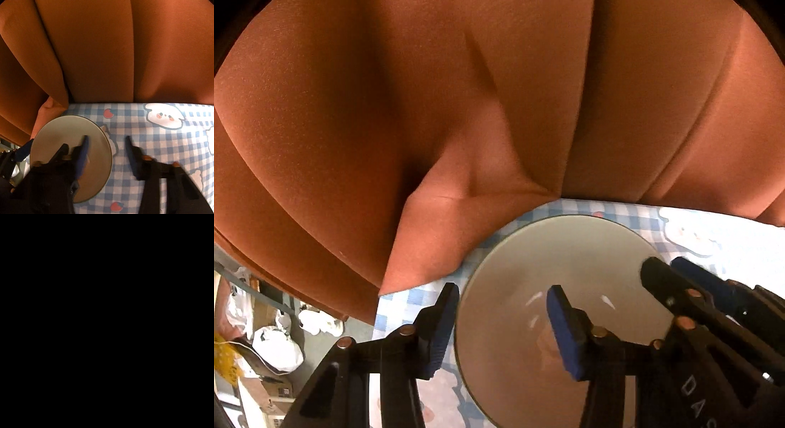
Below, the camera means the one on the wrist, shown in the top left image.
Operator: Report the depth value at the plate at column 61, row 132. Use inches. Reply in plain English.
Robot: From where the picture was taken, the plate at column 61, row 132 is about 5.2 in away.
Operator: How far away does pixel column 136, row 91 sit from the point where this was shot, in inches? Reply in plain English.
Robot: In this image, the depth of pixel column 136, row 91 is roughly 7.7 in.
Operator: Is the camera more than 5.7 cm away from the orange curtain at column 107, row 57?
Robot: yes
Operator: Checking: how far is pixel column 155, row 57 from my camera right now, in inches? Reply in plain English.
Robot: Relative to the camera, pixel column 155, row 57 sits at a depth of 4.8 in.
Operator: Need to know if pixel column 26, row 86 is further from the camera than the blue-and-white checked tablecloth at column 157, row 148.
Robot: yes
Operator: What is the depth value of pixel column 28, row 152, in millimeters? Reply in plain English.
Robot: The estimated depth of pixel column 28, row 152 from the camera is 110 mm.
